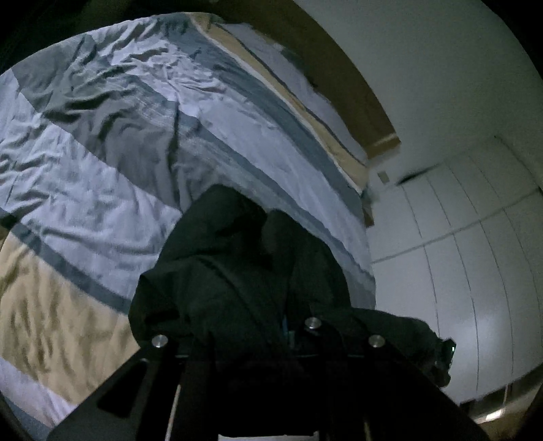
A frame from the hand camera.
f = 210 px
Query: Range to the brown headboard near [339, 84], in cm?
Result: About 126.0 centimetres from the camera.
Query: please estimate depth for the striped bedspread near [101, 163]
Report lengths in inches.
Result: Looks like 10.3 inches.
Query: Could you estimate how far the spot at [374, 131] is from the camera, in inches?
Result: 59.3 inches.
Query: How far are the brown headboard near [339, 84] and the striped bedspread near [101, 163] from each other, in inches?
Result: Roughly 64.0 inches.
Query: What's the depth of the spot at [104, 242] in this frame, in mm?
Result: The depth is 239 millimetres.
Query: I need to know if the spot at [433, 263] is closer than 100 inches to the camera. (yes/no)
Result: Yes
